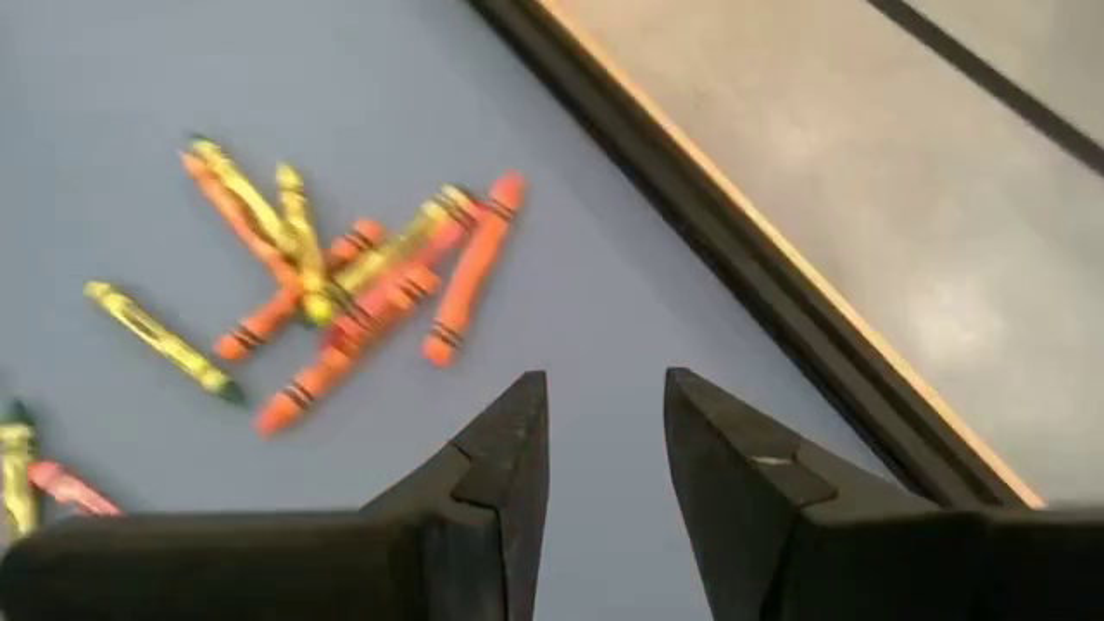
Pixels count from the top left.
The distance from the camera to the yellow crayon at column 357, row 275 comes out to 24.0 centimetres.
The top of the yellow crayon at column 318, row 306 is 1.7 centimetres above the work surface.
